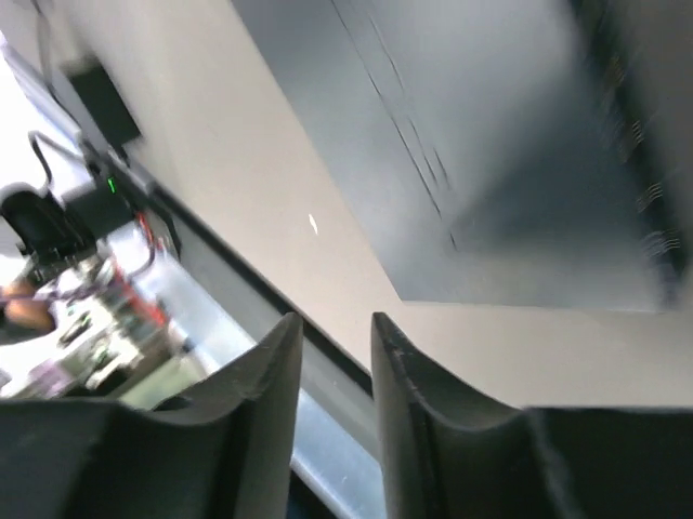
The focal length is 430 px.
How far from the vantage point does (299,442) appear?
0.67 metres

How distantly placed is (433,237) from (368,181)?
1.20 inches

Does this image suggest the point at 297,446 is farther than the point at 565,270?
Yes

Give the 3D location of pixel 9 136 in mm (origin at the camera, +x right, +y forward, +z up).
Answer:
(-536, 667, 201)

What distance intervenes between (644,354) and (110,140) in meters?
0.40

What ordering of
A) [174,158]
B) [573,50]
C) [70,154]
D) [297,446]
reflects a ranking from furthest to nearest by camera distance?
[297,446] > [70,154] > [174,158] > [573,50]

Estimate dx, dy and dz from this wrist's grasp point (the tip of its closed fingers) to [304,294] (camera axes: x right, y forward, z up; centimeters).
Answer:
(-2.8, 17.5, -0.4)

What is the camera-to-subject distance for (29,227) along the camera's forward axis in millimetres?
419

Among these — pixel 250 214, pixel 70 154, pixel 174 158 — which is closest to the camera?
pixel 250 214

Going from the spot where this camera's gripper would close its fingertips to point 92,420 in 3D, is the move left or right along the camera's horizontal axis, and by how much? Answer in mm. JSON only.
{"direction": "left", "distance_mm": 16}

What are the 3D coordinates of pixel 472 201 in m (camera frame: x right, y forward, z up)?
(0.036, 0.122, 0.018)

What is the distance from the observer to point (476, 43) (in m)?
0.10

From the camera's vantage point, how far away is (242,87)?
218mm

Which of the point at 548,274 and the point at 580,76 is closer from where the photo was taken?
the point at 580,76

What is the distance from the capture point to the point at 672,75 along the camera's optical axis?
0.09m

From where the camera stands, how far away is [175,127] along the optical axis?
309 mm

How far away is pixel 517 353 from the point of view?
0.19 metres

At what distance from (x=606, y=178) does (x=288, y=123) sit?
0.15 meters

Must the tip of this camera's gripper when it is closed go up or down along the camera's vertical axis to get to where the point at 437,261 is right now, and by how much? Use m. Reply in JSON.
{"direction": "up", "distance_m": 0.021}

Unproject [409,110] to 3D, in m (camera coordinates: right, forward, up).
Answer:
(0.018, 0.119, 0.043)

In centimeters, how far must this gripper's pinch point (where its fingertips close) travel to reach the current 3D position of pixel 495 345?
8.9

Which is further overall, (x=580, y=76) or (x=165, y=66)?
(x=165, y=66)

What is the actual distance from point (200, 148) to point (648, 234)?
27.5 centimetres

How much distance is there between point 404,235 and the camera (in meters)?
0.15

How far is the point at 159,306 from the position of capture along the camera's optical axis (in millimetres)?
848

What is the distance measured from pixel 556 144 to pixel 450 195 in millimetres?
35

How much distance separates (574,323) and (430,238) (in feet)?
0.21
